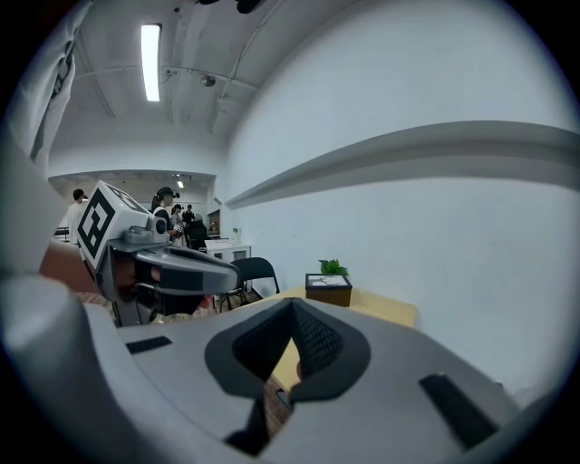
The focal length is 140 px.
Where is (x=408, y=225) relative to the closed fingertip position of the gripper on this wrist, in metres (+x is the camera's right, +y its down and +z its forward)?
(0.536, -0.080, 0.410)

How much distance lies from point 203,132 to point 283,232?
3.18 m

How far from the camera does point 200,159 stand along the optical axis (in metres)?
2.47

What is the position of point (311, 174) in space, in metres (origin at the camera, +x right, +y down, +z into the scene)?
(0.141, -0.428, 0.984)

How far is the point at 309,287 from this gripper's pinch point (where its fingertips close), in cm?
49.6

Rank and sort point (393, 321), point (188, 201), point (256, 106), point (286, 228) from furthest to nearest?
1. point (188, 201)
2. point (256, 106)
3. point (286, 228)
4. point (393, 321)

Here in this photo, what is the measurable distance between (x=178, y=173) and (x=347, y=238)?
136.72 inches

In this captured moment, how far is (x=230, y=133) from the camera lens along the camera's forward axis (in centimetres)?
261.0

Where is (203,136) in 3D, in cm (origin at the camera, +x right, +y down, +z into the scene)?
(-202.4, -215.0, 240.9)

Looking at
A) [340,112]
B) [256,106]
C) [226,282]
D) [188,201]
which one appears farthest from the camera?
[188,201]

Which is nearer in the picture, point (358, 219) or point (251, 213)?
point (358, 219)

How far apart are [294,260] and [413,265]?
2.827ft

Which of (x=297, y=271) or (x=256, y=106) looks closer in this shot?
(x=297, y=271)

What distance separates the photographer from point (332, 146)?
643 mm

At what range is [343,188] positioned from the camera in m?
0.78

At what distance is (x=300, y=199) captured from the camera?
3.577 feet

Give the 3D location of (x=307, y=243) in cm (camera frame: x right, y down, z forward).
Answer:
(11.5, 9.5, 103.9)

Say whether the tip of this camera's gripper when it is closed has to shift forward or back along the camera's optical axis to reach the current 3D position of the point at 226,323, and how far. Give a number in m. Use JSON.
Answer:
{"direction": "back", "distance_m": 0.044}

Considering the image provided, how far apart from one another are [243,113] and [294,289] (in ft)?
9.37

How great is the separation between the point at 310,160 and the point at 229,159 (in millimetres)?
2431

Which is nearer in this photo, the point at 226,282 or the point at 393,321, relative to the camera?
the point at 226,282

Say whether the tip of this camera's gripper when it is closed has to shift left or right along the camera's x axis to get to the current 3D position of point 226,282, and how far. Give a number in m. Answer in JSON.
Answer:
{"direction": "left", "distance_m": 0.057}

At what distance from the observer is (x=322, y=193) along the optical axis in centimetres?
91.3

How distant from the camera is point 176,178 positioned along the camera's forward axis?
347.3 cm

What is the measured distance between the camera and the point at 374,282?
25.33 inches

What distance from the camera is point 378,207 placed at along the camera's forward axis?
628 mm

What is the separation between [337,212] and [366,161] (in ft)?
1.12
